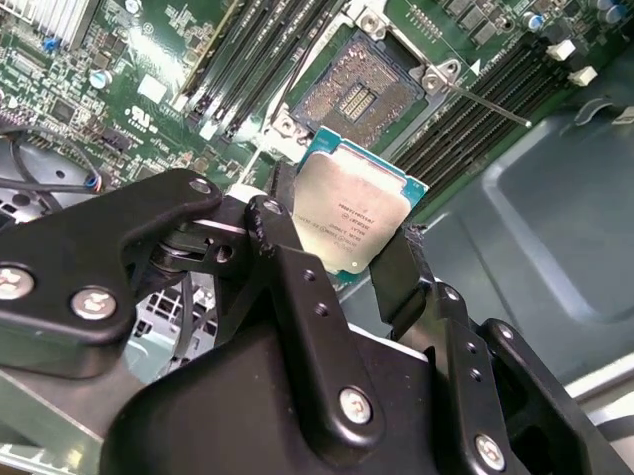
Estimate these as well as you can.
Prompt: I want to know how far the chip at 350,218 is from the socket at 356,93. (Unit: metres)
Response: 0.105

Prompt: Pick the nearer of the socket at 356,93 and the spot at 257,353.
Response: spot at 257,353

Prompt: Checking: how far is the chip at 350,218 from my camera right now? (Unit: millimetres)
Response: 146

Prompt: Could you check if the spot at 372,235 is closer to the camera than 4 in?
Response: Nope

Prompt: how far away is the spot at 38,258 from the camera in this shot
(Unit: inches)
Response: 2.4

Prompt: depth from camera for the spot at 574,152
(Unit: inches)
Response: 8.1

